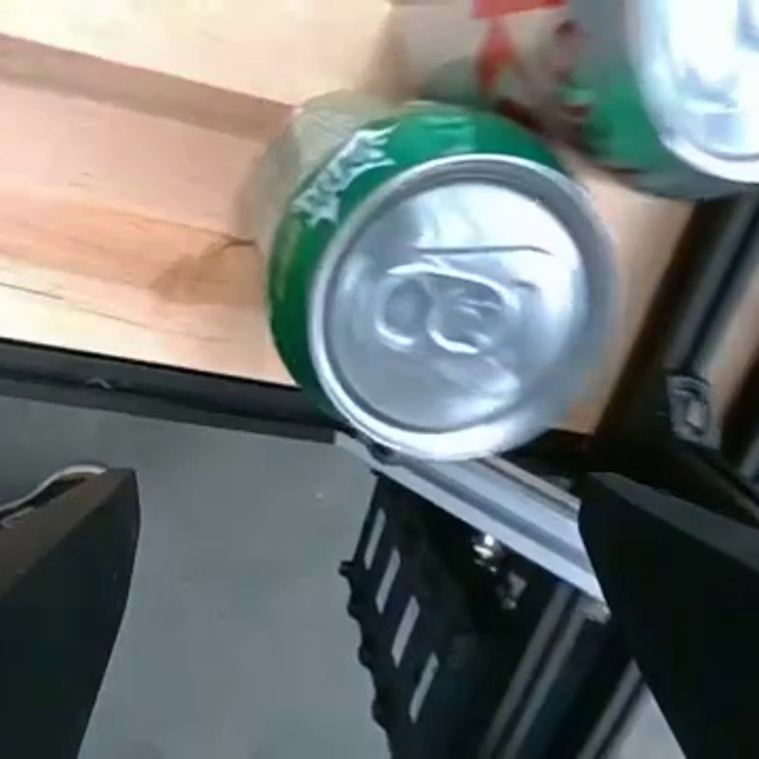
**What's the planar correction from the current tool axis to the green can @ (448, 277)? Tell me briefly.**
14 mm to the right and 30 mm up.

